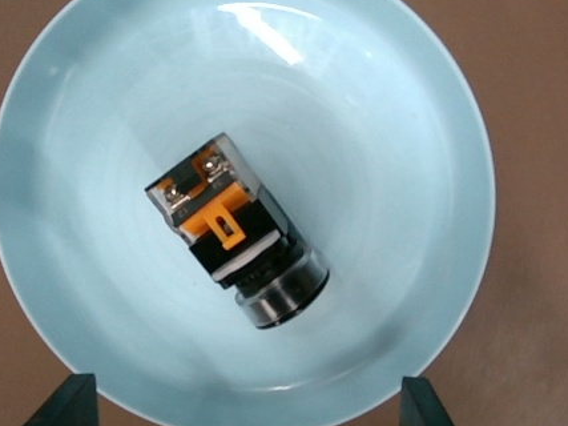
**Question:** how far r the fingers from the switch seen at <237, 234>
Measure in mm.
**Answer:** 55 millimetres

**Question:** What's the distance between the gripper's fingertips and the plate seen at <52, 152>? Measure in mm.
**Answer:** 120 millimetres

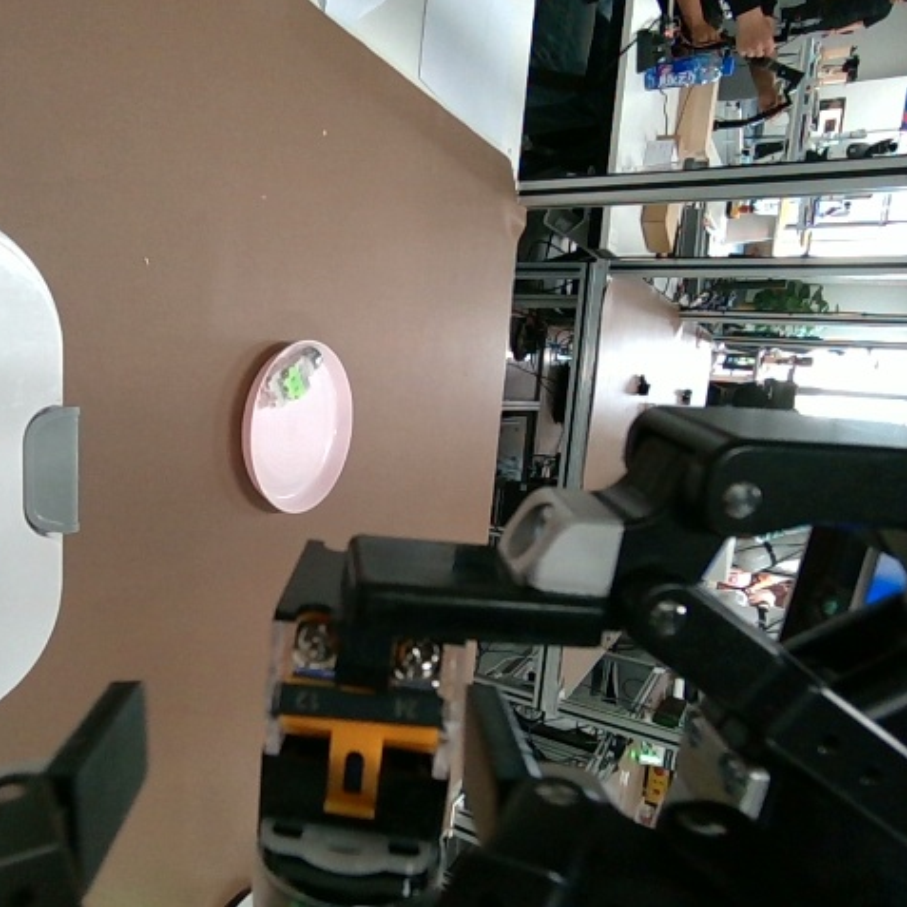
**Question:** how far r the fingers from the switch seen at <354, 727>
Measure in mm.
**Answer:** 12 millimetres

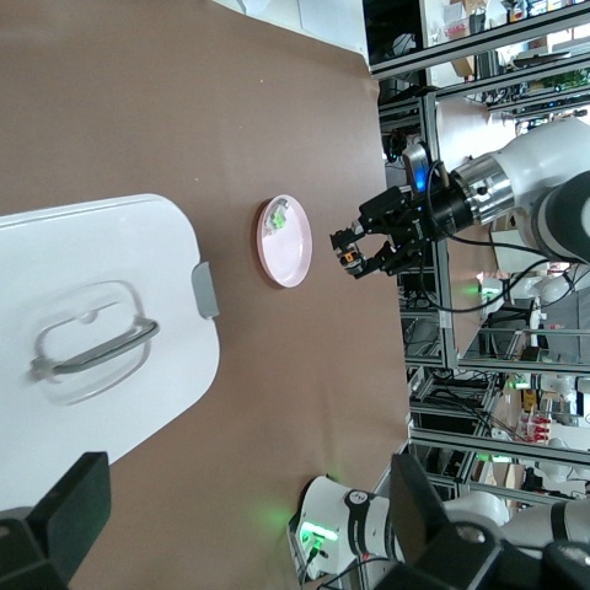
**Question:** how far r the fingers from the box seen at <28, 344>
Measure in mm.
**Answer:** 288 millimetres

